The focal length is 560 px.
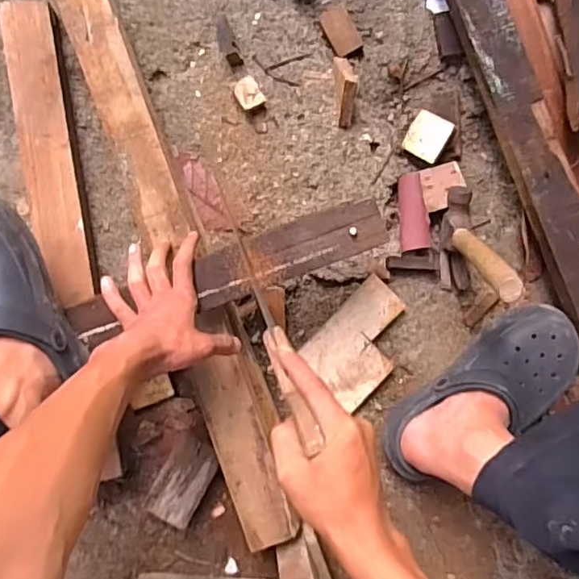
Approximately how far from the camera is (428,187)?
2.373 ft

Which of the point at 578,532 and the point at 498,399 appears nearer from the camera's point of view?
the point at 578,532

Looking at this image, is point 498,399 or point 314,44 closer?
point 498,399

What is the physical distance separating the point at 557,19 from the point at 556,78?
7.5 centimetres

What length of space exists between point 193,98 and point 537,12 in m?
0.453

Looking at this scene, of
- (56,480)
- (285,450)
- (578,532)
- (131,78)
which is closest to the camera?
(56,480)

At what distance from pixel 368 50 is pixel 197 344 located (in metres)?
0.463

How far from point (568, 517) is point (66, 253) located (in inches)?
22.90

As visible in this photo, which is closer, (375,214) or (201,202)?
(375,214)

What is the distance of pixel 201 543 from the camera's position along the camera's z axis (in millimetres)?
727

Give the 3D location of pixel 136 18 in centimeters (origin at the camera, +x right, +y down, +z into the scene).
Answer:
(-19.6, -34.6, 68.4)

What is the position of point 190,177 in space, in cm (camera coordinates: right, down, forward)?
(-12.6, -14.4, 69.9)

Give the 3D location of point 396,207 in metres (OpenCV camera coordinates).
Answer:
(0.142, -0.110, 0.737)

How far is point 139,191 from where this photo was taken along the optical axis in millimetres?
620

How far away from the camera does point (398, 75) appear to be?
0.734m

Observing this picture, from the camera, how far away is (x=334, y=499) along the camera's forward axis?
42.5cm

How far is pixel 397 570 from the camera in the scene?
39.8 cm

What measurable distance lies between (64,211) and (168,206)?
134 mm

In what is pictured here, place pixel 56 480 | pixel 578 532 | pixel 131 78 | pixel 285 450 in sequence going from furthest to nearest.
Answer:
pixel 131 78
pixel 578 532
pixel 285 450
pixel 56 480

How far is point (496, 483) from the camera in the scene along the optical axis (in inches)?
22.67

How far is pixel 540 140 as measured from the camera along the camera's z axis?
666mm

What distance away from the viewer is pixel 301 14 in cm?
71.3

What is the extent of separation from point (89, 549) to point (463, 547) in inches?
18.50
